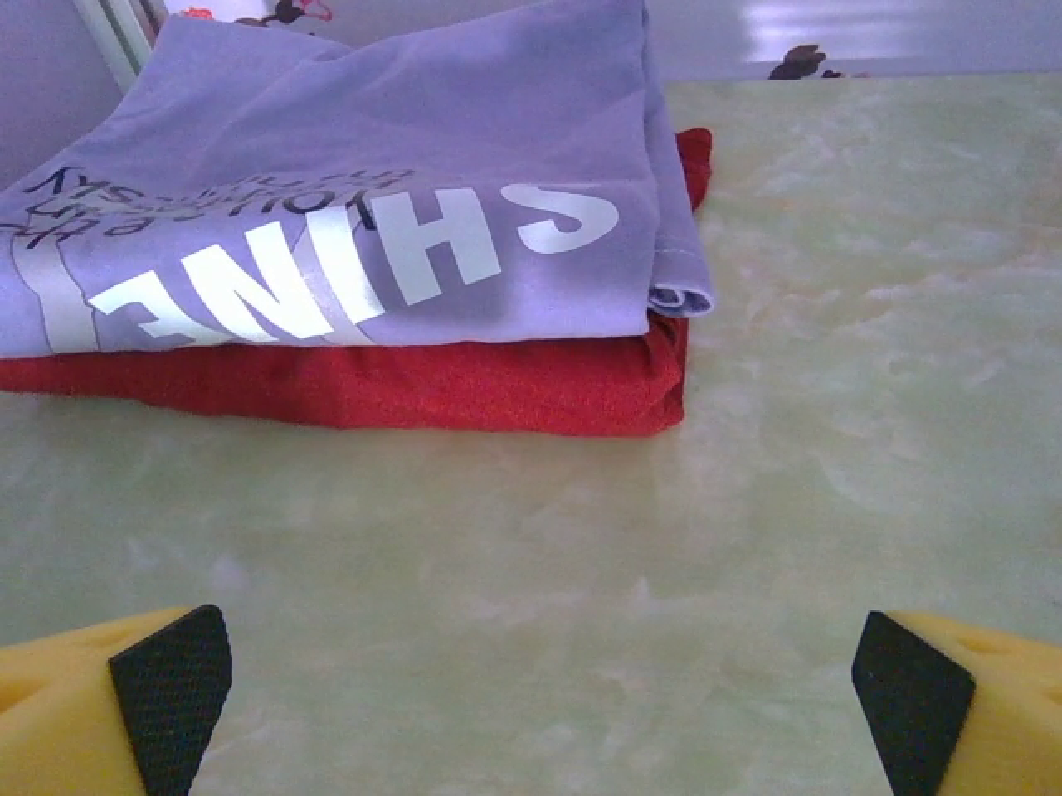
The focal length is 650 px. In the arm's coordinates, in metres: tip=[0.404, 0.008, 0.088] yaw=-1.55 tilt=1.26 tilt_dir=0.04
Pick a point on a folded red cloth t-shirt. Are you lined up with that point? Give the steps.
Folded red cloth t-shirt: pixel (415, 383)
Where the gripper would land if it went straight down: (556, 746)
Offset right in the picture ≈ -0.040 m
Offset up in the picture ≈ 0.090 m
Picture right, in the arm's axes = (cos(yaw), sin(yaw)) = (cos(-1.55), sin(-1.55)) = (0.021, -1.000)
Picture up, in the arm's axes = (-sin(yaw), cos(yaw)) = (1.000, 0.021)
Move = offset right × picture right + offset up × picture up = -0.040 × (0.021, -1.000) + 0.090 × (1.000, 0.021) = (0.089, 0.042) m
Target = tip + move = (0.404, 0.008) + (0.089, 0.042) = (0.493, 0.050) m
Distance to move = √(0.089² + 0.042²) = 0.098 m
Lined up (within 0.02 m)? 0.098 ≥ 0.02, so no
